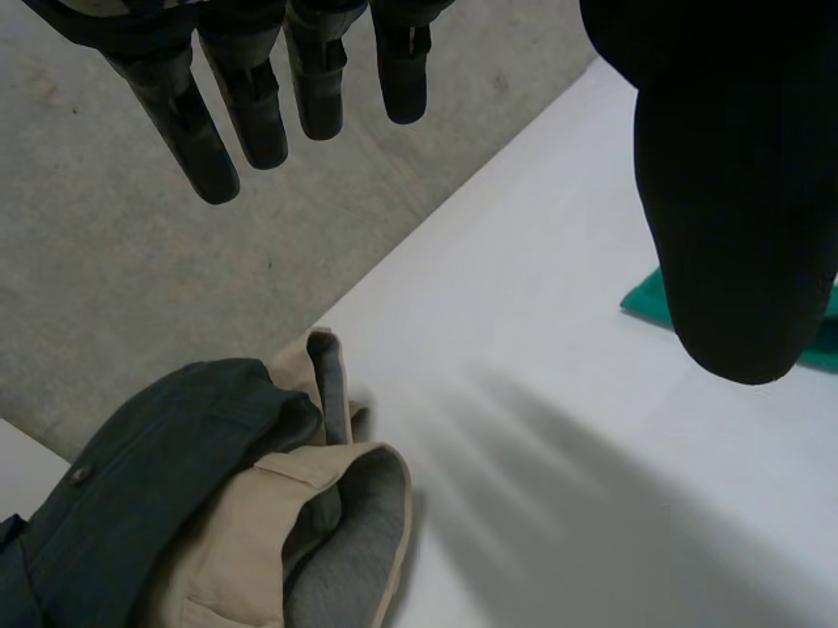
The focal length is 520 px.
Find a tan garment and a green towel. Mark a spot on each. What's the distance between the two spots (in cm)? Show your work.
Tan garment: at (297, 546), depth ≈ 26.0 cm
Green towel: at (644, 301), depth ≈ 29.5 cm
Offset across the image ≈ 22.9 cm
Depth offset = 29.5 - 26.0 = 3.5 cm
Distance = sqrt(offset across the image^2 + depth offset^2) = sqrt(22.9^2 + 3.5^2) = 23.2 cm
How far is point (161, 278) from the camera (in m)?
0.651
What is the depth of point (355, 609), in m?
0.230
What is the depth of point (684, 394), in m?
0.236
